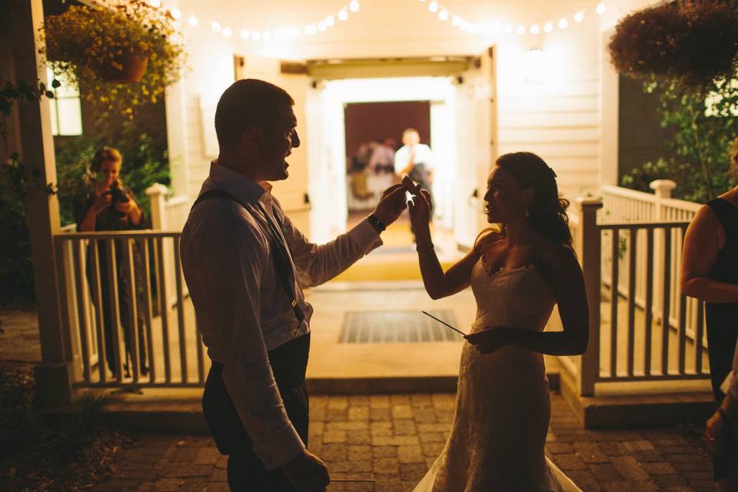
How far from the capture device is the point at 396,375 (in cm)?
472

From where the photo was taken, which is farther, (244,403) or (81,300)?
(81,300)

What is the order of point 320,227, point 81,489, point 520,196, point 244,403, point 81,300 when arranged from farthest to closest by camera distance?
point 320,227
point 81,300
point 81,489
point 520,196
point 244,403

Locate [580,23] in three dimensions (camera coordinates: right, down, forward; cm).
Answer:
(221, -233, 755)

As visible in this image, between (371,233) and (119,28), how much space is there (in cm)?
293

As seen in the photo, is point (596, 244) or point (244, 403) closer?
point (244, 403)

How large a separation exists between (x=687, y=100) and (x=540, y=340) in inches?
193

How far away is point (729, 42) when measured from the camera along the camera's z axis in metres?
4.33

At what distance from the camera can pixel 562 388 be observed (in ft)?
15.1

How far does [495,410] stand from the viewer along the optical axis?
95.1 inches

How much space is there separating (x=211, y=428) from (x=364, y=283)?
554cm

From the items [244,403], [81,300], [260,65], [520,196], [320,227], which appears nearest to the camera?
[244,403]

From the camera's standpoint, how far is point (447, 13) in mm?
7629

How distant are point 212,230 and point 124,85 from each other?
153 inches

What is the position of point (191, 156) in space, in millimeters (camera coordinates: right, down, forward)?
(-1899, -960, 7723)

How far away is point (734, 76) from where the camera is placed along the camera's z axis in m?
4.76

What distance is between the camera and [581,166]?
25.5 ft

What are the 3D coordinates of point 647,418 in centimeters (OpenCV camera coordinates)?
(159, 99, 412)

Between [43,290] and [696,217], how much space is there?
11.6ft

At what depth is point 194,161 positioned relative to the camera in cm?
774

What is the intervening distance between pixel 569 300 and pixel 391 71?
6003 millimetres

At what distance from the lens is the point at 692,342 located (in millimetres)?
5246

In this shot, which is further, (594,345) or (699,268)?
(594,345)
